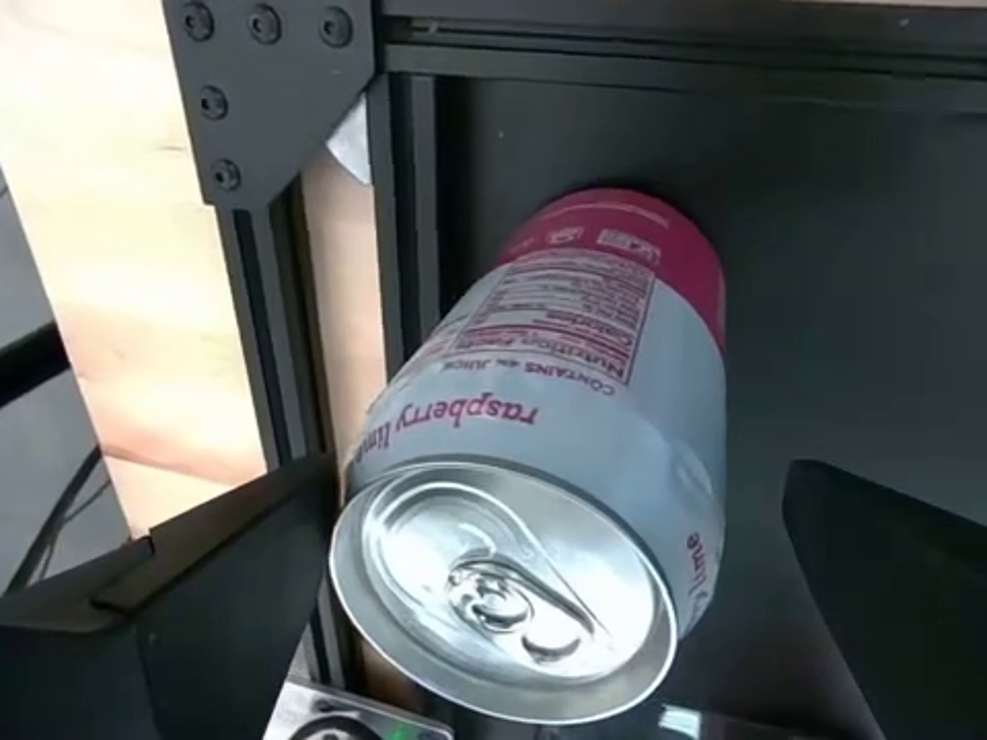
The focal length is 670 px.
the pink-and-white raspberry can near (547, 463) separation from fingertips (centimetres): 2
